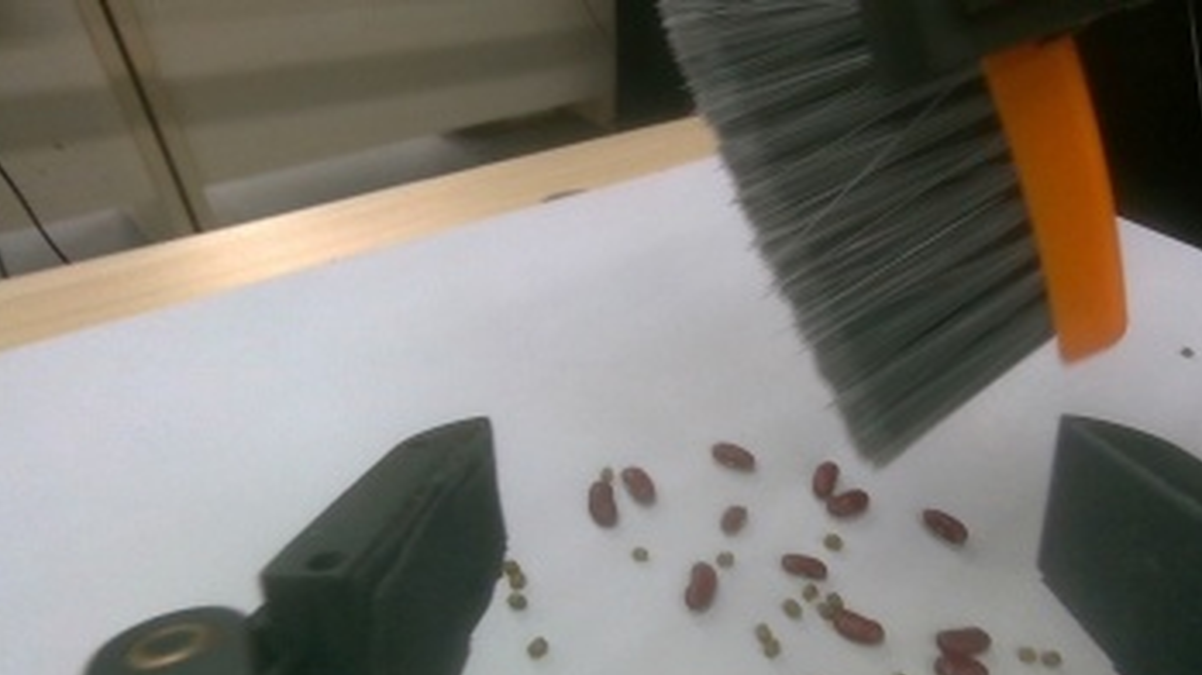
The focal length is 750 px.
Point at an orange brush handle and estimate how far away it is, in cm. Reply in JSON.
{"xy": [1034, 77], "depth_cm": 14.6}
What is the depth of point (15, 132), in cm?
103.2
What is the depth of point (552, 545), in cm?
23.8
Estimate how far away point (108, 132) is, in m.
1.11
